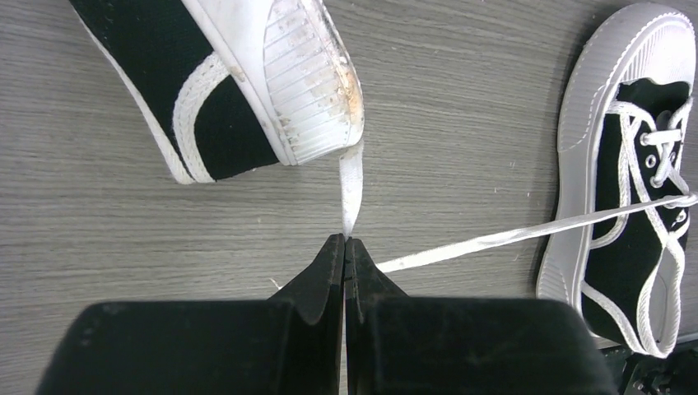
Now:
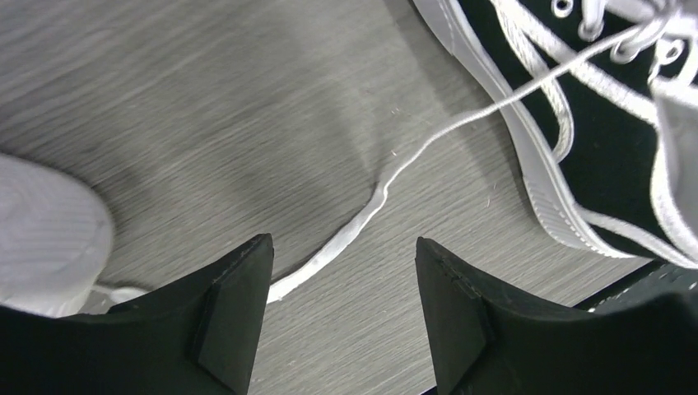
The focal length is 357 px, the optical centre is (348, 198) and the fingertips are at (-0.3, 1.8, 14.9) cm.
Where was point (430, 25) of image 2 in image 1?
[561, 129]
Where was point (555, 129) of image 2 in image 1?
[609, 226]
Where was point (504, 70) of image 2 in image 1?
[599, 177]
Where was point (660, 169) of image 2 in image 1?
[653, 276]
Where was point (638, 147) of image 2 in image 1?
[651, 258]
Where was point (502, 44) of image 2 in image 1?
[613, 163]
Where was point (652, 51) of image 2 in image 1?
[679, 210]
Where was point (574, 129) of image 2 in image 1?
[622, 231]
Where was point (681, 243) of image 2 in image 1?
[640, 326]
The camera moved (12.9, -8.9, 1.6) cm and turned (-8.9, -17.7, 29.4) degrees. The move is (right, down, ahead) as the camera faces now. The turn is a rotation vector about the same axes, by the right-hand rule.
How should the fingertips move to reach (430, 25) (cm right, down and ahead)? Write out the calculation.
Match in image 1: (561, 129)
Lens distortion: small
With the camera's turn undone = (561, 129) rotated by (8.9, 17.7, -29.4) degrees = (663, -124)
Parallax in x = 663 - 430 = 233 px
Pixels from centre = 663 - 348 = 315 px
Depth = (focal length · move right - pixels from centre · move ahead) / parallax = (357 · 12.9 - 315 · 1.6) / 233 = (4605.3 - 504) / 233 = 4101.3 / 233 = 17.6 cm
Right of the camera = (x - centre x) · depth / focal length = (430 - 348) · 17.6 / 357 = 4.0 cm
Down from the camera = (y - centre y) · depth / focal length = (25 - 198) · 17.6 / 357 = -8.5 cm
From the fingertips = (right, down, depth) - fingertips = (4.0, -8.5, 17.6) - (-0.3, 1.8, 14.9) = (4.3, -10.3, 2.7) cm
Between the fingers? no
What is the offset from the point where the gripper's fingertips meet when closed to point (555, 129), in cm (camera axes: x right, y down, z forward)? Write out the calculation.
Match in image 1: (609, 226)
Lens distortion: small
With the camera's turn undone = (609, 226) rotated by (8.9, 17.7, -29.4) degrees = (799, -49)
Parallax in x = 799 - 555 = 244 px
Pixels from centre = 799 - 348 = 451 px
Depth = (focal length · move right - pixels from centre · move ahead) / parallax = (357 · 12.9 - 451 · 1.6) / 244 = (4605.3 - 721.6) / 244 = 3883.7 / 244 = 15.9 cm
Right of the camera = (x - centre x) · depth / focal length = (555 - 348) · 15.9 / 357 = 9.2 cm
Down from the camera = (y - centre y) · depth / focal length = (129 - 198) · 15.9 / 357 = -3.1 cm
From the fingertips = (right, down, depth) - fingertips = (9.2, -3.1, 15.9) - (-0.3, 1.8, 14.9) = (9.5, -4.9, 1.0) cm
Between the fingers? no
